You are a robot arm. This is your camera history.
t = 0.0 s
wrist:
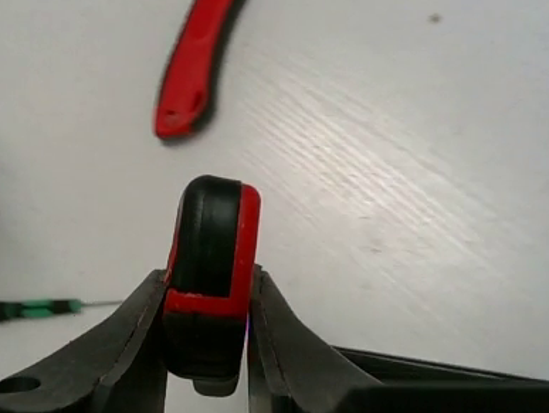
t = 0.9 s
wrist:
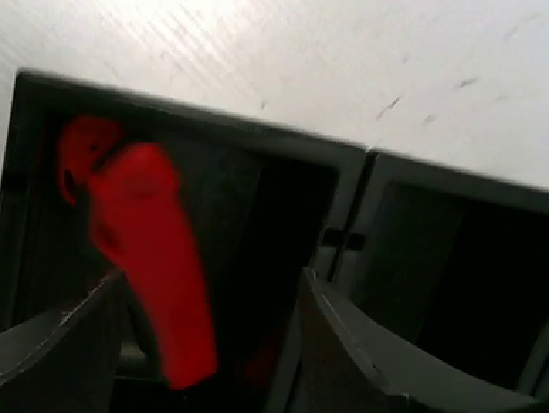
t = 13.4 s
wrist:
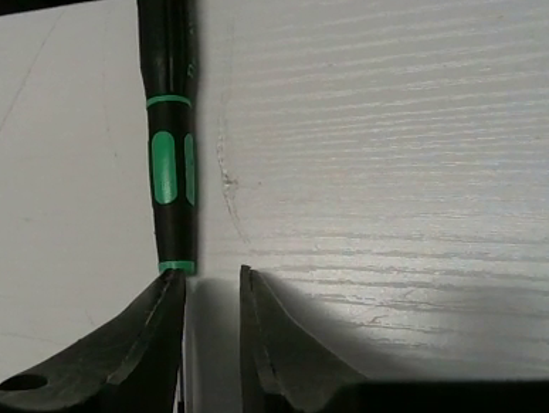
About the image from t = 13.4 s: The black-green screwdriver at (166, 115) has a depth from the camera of 15.8 centimeters.
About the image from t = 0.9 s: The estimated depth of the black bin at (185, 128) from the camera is 18.0 centimeters.
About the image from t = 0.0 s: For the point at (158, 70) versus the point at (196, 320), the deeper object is the point at (158, 70).
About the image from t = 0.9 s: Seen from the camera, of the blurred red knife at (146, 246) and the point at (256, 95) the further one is the point at (256, 95).
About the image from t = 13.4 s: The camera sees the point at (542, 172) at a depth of 13.4 centimeters.
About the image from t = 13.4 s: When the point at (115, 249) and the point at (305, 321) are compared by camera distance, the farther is the point at (115, 249).
